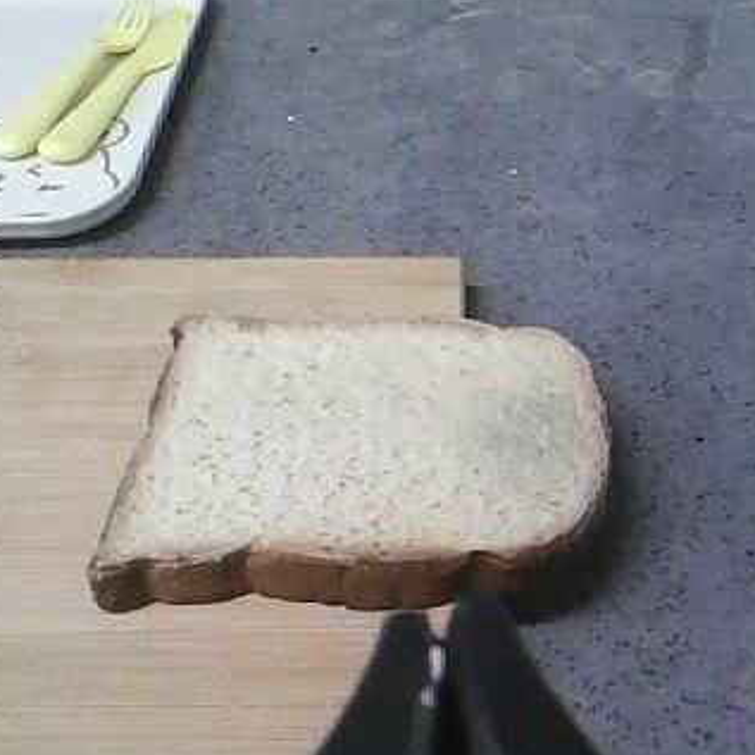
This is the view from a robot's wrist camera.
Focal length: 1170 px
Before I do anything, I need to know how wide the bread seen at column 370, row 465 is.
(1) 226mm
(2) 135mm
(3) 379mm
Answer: (2)
